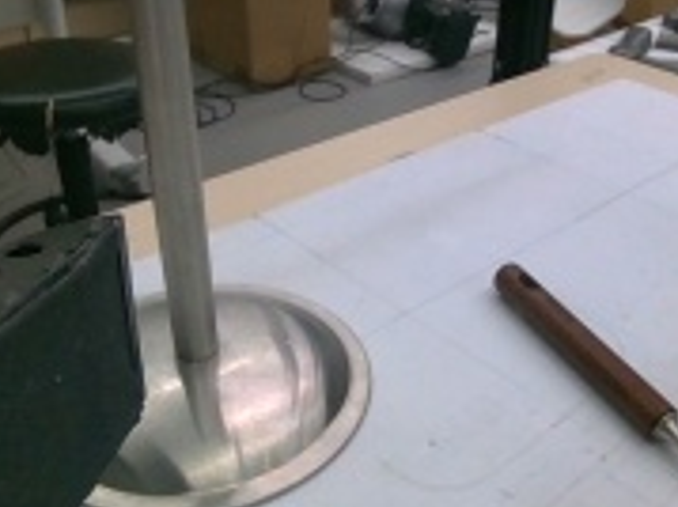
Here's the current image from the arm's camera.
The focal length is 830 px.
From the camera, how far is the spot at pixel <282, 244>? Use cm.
48.2 cm
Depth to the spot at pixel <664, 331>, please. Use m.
0.408 m
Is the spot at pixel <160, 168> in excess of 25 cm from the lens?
Yes
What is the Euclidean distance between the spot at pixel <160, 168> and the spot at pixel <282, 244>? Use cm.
17.2 cm
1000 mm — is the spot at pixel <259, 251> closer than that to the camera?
Yes
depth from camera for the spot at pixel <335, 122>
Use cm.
231.8 cm
